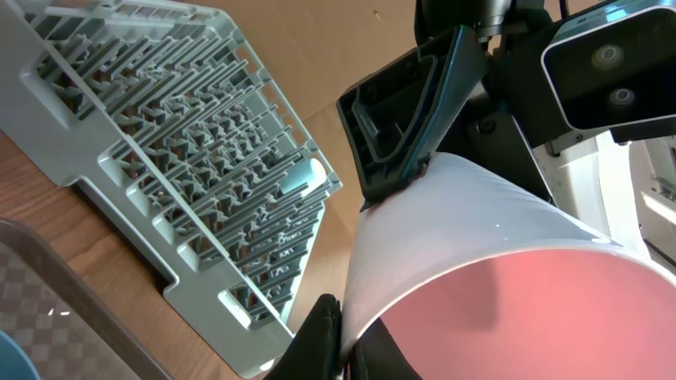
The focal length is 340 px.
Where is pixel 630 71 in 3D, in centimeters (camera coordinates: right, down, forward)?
(11.3, -4.7, 13.3)

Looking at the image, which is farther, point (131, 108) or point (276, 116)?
point (276, 116)

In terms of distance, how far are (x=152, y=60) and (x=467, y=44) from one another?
553 mm

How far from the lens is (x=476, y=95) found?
16.8cm

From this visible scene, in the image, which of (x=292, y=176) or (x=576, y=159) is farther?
(x=292, y=176)

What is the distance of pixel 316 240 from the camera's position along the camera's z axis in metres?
0.82

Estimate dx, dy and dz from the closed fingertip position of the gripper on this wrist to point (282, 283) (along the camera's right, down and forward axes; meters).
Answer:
(-0.087, 0.108, 0.429)

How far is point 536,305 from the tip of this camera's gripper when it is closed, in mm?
63

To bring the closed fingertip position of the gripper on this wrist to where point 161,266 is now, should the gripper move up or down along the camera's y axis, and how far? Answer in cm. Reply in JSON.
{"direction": "down", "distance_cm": 5.2}

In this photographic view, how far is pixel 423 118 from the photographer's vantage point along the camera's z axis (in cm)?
11.9

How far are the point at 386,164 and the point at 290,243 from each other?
20.10 inches

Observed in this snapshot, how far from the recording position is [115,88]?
1.423 feet

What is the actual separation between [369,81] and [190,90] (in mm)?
552

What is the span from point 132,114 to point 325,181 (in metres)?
0.43

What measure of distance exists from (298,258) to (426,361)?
18.90 inches

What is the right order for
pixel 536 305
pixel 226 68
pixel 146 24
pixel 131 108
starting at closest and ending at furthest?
pixel 536 305, pixel 131 108, pixel 146 24, pixel 226 68

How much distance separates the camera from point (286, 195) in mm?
680

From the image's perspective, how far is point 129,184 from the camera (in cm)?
35.0

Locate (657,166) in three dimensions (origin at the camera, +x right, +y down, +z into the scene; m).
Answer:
(2.830, -0.217, 3.030)

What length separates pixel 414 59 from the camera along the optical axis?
0.477ft

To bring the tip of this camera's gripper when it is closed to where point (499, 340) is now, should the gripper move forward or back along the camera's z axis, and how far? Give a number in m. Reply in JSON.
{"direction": "forward", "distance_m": 0.017}

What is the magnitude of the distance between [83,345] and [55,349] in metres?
0.02

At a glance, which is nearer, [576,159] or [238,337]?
[576,159]

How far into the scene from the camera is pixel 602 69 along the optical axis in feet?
0.45

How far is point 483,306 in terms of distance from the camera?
11.8 centimetres

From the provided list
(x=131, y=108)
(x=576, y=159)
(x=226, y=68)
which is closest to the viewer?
(x=576, y=159)

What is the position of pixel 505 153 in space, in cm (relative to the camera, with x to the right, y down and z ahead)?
(7.9, -1.8, 16.5)
